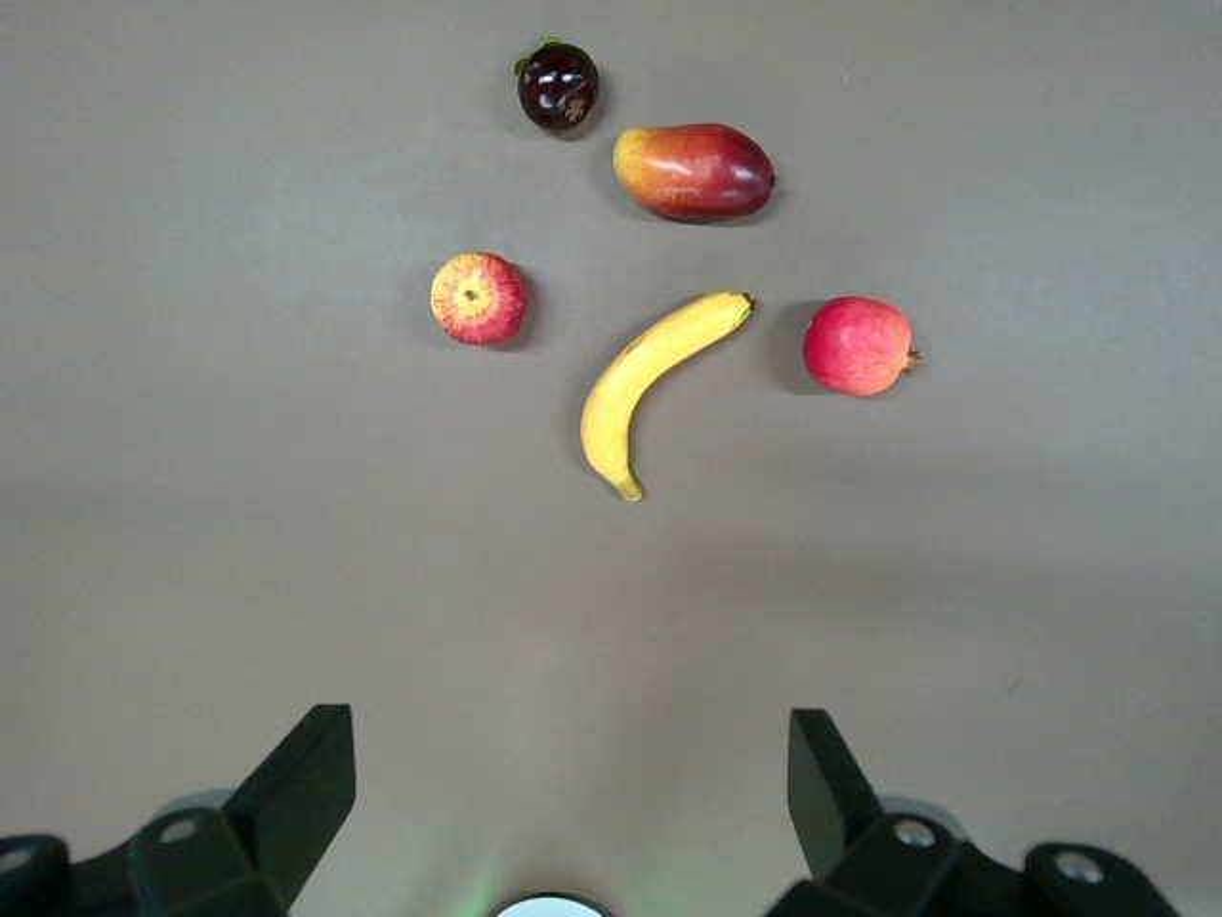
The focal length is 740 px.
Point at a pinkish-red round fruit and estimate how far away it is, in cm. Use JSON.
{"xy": [858, 344], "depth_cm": 54.0}
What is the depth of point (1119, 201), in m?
0.579
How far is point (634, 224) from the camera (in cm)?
60.1
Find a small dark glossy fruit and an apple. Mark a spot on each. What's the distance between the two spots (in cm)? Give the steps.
Small dark glossy fruit: pixel (560, 86), depth ≈ 54.0 cm
Apple: pixel (478, 298), depth ≈ 55.5 cm
Gap across the image ≈ 16.5 cm
Depth gap = 55.5 − 54.0 = 1.5 cm
Total distance = √(gap across the image² + depth gap²) = √(16.5² + 1.5²) = 16.6 cm
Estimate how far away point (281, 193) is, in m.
0.609
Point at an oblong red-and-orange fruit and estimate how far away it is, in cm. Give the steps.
Location: (694, 169)
Edges: (615, 172), (774, 172)
Size in pixels = 774 − 615 = 159 px
True size ≈ 11.8 cm
Depth = focal length × true size ÷ size in pixels = 740 × 11.8 ÷ 159 = 54.9 cm
